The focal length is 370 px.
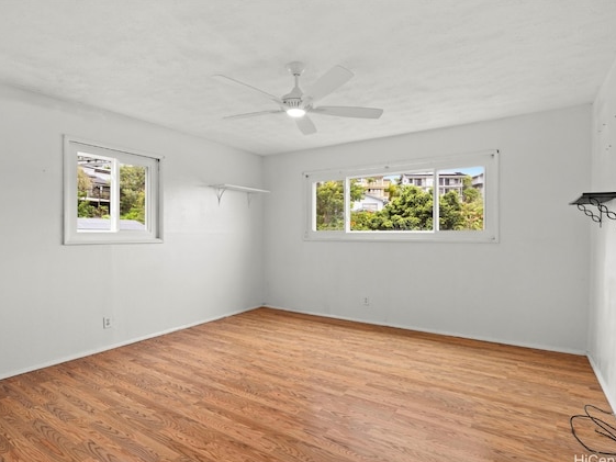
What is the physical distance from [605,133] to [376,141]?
7.95 ft

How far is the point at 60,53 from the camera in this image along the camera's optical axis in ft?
8.38

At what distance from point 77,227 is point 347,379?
2.86 meters

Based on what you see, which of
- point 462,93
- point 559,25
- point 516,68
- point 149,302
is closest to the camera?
point 559,25

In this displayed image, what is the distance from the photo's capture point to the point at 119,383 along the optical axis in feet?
9.57

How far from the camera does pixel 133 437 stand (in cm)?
216

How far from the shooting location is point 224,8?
6.59 feet

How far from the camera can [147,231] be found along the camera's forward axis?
425 cm

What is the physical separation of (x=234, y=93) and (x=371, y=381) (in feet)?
8.79

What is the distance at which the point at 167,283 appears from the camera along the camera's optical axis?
14.3ft

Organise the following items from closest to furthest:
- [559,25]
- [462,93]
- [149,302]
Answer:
[559,25] < [462,93] < [149,302]

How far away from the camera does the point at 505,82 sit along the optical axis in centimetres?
299

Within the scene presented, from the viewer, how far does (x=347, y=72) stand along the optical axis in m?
2.19

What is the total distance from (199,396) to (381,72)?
9.02 feet

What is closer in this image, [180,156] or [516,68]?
[516,68]

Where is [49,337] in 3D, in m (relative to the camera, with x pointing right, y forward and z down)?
(-2.28, 3.31, 0.94)

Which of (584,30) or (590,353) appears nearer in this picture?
(584,30)

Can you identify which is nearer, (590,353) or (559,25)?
(559,25)

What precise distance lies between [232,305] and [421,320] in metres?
2.58

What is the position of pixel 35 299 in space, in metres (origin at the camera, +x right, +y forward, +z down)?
(-2.34, 3.22, 0.59)

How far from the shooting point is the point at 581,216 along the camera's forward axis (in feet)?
11.6

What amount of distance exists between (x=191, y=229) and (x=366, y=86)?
9.15 feet

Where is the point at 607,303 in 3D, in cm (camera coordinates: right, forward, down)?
(223, 273, 54)
